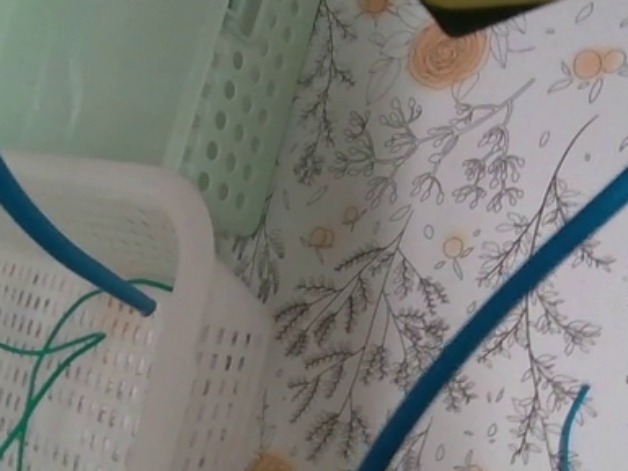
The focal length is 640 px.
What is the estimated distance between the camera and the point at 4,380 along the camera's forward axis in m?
0.40

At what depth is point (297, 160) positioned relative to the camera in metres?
0.33

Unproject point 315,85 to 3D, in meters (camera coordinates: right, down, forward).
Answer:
(0.001, -0.079, 0.340)

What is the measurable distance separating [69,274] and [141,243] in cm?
12.0

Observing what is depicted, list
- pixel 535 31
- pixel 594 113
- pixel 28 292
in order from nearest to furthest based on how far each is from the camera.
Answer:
pixel 594 113
pixel 535 31
pixel 28 292

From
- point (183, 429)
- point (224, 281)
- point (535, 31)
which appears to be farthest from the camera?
point (535, 31)

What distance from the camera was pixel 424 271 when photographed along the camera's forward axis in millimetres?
281

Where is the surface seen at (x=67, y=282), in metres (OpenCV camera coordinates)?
(-0.154, 0.030, 0.394)

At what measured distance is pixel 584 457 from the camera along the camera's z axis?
229 millimetres

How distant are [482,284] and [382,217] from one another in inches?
2.28

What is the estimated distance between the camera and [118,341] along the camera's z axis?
1.173ft

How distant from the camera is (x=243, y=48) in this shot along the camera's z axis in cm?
29.1

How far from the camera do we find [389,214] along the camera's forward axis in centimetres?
29.8

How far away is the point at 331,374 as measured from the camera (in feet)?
0.95

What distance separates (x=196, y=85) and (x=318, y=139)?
0.270 feet

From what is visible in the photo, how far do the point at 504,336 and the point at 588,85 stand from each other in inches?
4.31

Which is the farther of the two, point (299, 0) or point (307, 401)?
point (299, 0)

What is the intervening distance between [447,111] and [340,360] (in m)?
0.12

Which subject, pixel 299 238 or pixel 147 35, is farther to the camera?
pixel 147 35

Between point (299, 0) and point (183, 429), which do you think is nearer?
point (183, 429)

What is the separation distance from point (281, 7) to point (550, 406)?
0.22 meters

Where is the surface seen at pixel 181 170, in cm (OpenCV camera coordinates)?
(-5.4, -2.6, 26.0)

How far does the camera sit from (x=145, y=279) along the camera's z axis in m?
0.35
